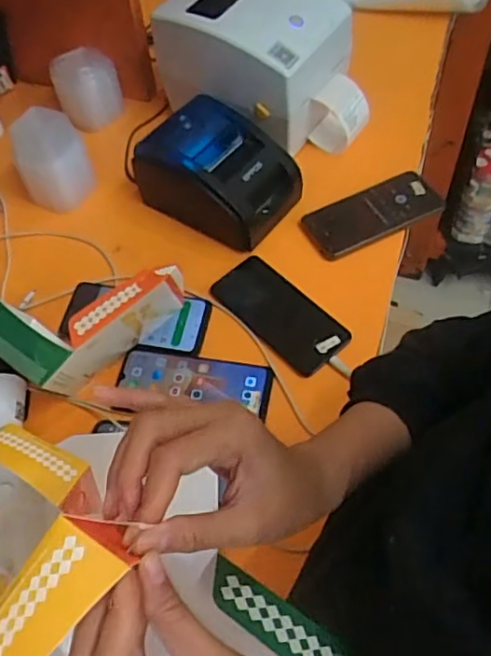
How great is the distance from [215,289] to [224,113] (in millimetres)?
217

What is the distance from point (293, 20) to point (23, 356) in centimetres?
51.4

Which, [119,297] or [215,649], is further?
[119,297]

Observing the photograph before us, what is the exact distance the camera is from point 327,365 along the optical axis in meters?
0.63

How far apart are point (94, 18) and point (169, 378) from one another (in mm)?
536

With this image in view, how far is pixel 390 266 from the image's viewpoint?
2.290 ft

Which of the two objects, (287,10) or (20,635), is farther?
(287,10)

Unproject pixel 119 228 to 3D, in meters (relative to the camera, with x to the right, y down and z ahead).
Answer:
(-0.165, -0.131, 0.777)

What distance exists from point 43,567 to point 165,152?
551 mm

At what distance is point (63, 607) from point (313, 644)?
0.15m

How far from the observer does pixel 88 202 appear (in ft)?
2.64

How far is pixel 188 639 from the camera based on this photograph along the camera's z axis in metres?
0.25

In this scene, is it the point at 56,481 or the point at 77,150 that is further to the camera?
the point at 77,150

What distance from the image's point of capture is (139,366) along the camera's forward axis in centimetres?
65.2

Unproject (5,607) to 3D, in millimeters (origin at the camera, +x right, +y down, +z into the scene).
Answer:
(-105, 122, 258)

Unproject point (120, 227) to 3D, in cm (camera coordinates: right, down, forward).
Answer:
(-16.4, -13.2, 77.9)

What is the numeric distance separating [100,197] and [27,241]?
114 millimetres

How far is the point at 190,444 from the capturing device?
277 mm

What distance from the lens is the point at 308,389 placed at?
2.056 ft

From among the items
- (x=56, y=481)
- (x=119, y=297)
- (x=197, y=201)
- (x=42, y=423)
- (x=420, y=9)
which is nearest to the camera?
(x=56, y=481)

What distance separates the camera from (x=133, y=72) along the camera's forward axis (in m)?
0.93

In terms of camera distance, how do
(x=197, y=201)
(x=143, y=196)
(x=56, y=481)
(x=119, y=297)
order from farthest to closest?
(x=143, y=196) > (x=197, y=201) > (x=119, y=297) > (x=56, y=481)

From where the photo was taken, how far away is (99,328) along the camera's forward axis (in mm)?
564
